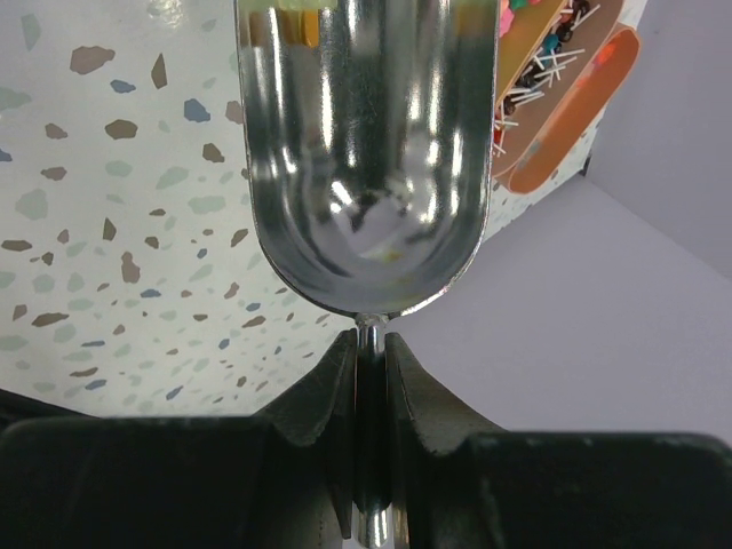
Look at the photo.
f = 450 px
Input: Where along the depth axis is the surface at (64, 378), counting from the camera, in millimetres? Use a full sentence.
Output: Measured from the camera, the surface at (64, 378) is 347 millimetres away.
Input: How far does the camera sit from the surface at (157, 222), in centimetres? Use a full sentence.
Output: From the lens, the surface at (157, 222) is about 30.3 centimetres away.
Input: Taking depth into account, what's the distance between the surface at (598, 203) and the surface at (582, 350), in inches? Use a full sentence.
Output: The 3D distance between the surface at (598, 203) and the surface at (582, 350) comes to 10.6 inches.
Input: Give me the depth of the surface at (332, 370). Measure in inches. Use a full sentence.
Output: The z-distance from the camera to the surface at (332, 370) is 4.0 inches.
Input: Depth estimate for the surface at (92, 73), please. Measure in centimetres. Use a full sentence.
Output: In this image, the depth of the surface at (92, 73) is roughly 21.9 centimetres.
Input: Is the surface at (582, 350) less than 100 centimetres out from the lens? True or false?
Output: True.
